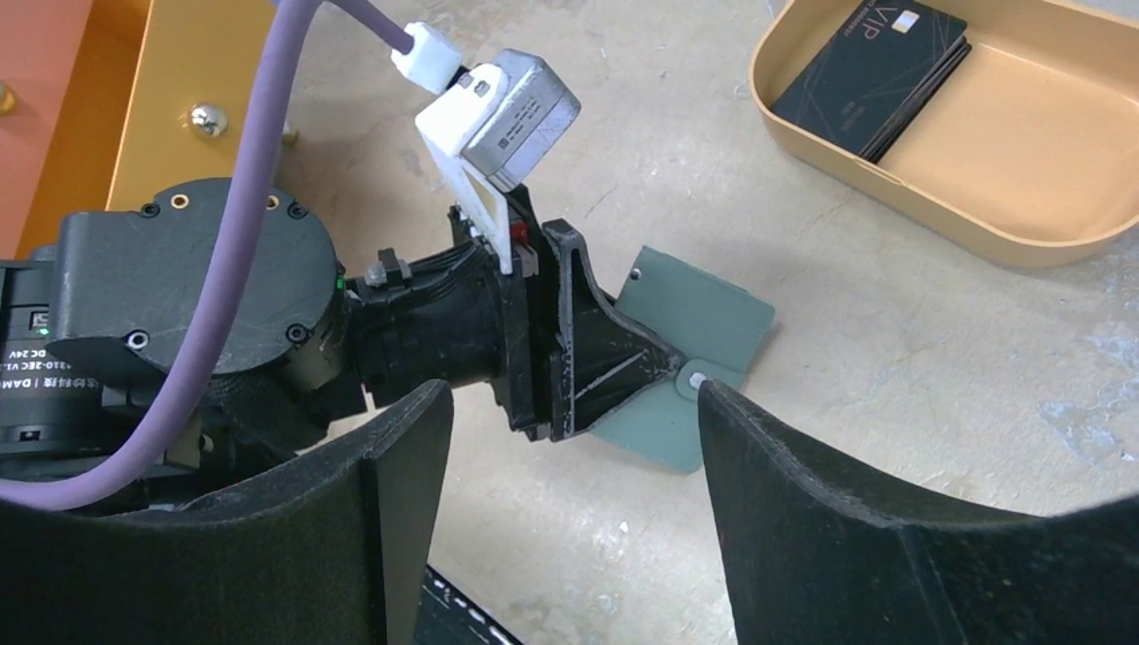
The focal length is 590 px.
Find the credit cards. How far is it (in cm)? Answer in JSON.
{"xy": [873, 74], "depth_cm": 30.1}
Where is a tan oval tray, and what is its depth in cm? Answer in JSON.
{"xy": [1075, 148], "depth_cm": 27.2}
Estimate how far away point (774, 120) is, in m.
0.30
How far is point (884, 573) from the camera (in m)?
0.06
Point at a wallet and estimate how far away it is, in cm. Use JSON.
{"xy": [705, 323], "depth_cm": 31.4}
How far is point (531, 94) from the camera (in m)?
0.19
